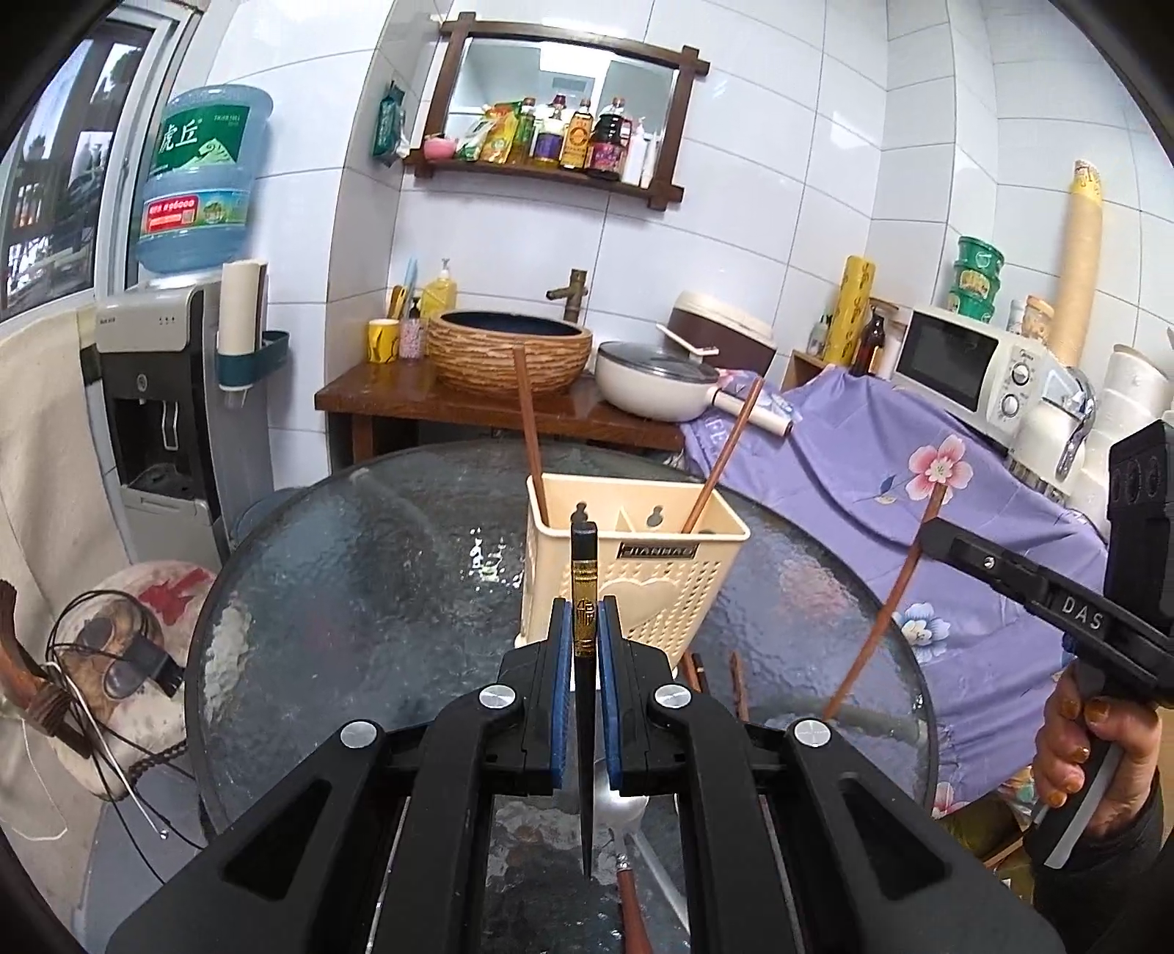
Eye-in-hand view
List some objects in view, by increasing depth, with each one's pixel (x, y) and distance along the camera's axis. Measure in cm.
- metal spoon: [623, 815], 23.7 cm
- beige plastic utensil holder: [663, 580], 28.9 cm
- brown woven basin: [472, 351], 85.3 cm
- yellow cup: [382, 334], 102.5 cm

